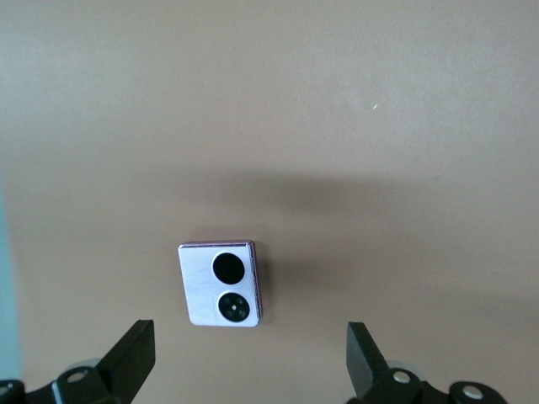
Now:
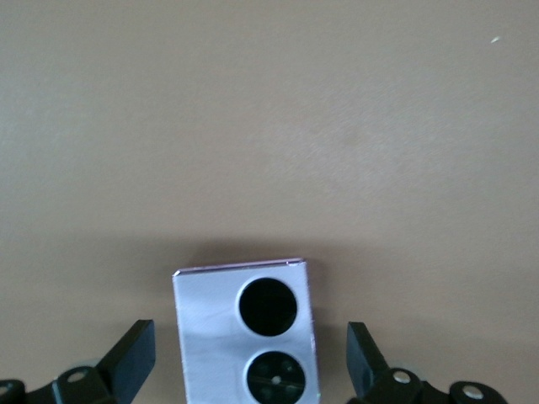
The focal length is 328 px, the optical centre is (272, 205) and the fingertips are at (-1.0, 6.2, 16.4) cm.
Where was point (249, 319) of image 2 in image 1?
[219, 273]
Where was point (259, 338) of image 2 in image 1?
[224, 285]
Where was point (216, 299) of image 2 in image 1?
[201, 262]
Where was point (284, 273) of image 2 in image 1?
[237, 251]
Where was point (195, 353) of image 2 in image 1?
[191, 290]
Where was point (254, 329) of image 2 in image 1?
[222, 280]
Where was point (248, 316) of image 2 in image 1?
[218, 272]
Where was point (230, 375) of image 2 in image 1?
[210, 303]
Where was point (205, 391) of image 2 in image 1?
[197, 310]
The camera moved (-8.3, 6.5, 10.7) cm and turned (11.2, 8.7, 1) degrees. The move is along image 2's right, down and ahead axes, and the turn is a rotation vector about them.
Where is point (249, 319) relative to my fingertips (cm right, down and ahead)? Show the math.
Match in image 1: (219, 273)
Lens distortion: small
With the camera's turn undone = (219, 273) rotated by (-11.2, -8.7, -1) degrees = (163, 349)
Disparity in x = 163 - 249 = -86 px
Pixels from centre = 163 - 272 = -109 px
Depth = (focal length * move right - pixels from centre * move ahead) / disparity = (328 * (-8.3) - (-109) * 10.7) / (-86) = (-2722.4 - (-1166.3)) / (-86) = -1556.1 / (-86) = 18.1 cm
Right of the camera = (x - centre x) * depth / focal length = (249 - 272) * 18.1 / 328 = -1.3 cm
Down from the camera = (y - centre y) * depth / focal length = (319 - 205) * 18.1 / 328 = 6.3 cm
Offset = (right, down, depth) - fingertips = (-1.3, 6.3, 18.1) - (-1.0, 6.2, 16.4) = (-0.3, 0.1, 1.7) cm
Between the fingers? no
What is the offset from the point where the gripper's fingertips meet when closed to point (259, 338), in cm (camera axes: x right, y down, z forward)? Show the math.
Match in image 1: (224, 285)
Lens distortion: small
With the camera's turn undone = (224, 285) rotated by (-11.2, -8.7, -1) degrees = (168, 363)
Disparity in x = 168 - 259 = -91 px
Pixels from centre = 168 - 272 = -104 px
Depth = (focal length * move right - pixels from centre * move ahead) / disparity = (328 * (-8.3) - (-104) * 10.7) / (-91) = (-2722.4 - (-1112.8)) / (-91) = -1609.6 / (-91) = 17.7 cm
Right of the camera = (x - centre x) * depth / focal length = (259 - 272) * 17.7 / 328 = -0.7 cm
Down from the camera = (y - centre y) * depth / focal length = (338 - 205) * 17.7 / 328 = 7.2 cm
Offset = (right, down, depth) - fingertips = (-0.7, 7.2, 17.7) - (-1.0, 6.2, 16.4) = (0.3, 1.0, 1.3) cm
Between the fingers? maybe
